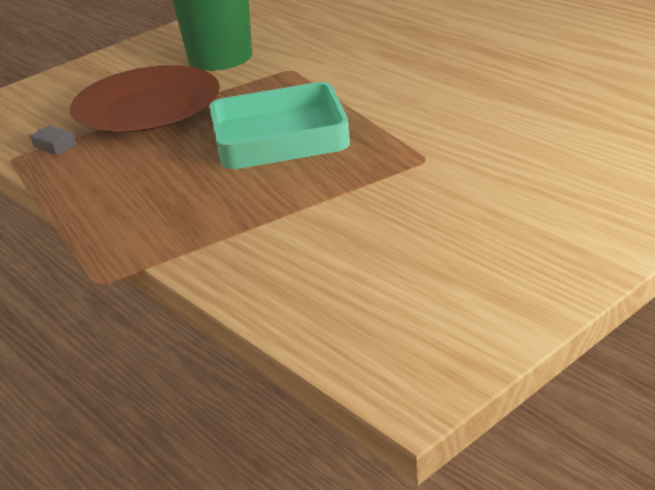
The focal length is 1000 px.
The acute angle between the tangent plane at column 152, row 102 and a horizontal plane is 0°.
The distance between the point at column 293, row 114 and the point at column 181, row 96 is 154 mm.
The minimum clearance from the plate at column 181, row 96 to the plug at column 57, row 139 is 15 mm.
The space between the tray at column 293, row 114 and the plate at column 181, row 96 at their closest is 14 mm.
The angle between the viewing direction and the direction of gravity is 57°.
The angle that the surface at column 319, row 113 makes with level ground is 0°.
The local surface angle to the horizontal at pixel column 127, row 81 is 22°.
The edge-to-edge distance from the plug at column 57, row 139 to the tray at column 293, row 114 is 155 mm.
